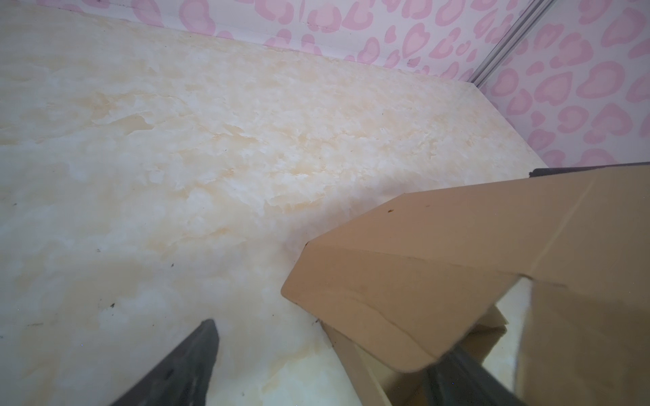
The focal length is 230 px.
**camera to pixel 137,81 distance pls
In mm, please.**
It's about 308 millimeters away.

**How far would I have to move to get from pixel 124,385 to pixel 379,60 in a straight line in mm?**
Roughly 699 millimeters.

**Report the depth value at pixel 159,75. In mm, please.**
That's 324 millimeters.

**How far away from the viewer does pixel 141,82 sit in mm?**
Maybe 309 millimeters.

**Pixel 360,108 is further than pixel 124,385 by how much in mm?**
Around 276 millimeters deeper.

**Relative to the camera, is pixel 290,113 farther off than pixel 379,60? Answer yes or no.**
no

